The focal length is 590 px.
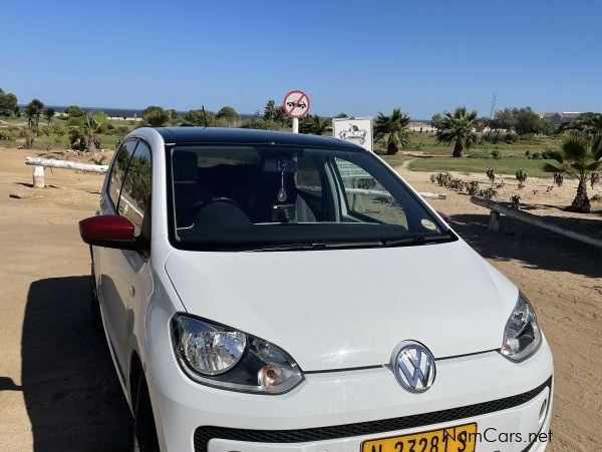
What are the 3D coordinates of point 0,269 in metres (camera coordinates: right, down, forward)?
(-3.50, 0.50, 6.91)

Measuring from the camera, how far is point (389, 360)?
2174 millimetres

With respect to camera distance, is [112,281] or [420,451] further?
[112,281]

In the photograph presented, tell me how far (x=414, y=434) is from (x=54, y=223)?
9450 millimetres

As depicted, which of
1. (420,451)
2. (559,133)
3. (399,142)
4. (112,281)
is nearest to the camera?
(420,451)

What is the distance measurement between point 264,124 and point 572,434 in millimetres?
32318

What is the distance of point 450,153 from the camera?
1993 inches

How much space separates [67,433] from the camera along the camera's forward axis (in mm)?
3311

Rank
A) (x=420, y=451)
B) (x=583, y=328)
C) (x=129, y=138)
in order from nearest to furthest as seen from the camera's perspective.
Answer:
(x=420, y=451) < (x=129, y=138) < (x=583, y=328)

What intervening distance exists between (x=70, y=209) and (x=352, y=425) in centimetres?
1118

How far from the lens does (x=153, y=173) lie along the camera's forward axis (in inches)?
125

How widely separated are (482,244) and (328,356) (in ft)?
27.6

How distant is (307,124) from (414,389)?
46.2 m

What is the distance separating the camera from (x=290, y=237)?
2984mm

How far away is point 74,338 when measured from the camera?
4809 mm

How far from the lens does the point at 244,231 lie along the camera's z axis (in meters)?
2.98

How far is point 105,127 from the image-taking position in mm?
31094

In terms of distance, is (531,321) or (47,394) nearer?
(531,321)

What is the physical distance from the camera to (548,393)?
2.54 meters

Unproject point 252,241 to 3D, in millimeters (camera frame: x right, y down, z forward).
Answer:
(-235, 73, 2873)

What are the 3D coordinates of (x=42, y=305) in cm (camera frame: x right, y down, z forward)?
(-246, 75, 566)

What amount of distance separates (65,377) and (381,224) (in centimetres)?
240

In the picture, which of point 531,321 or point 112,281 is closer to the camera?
point 531,321
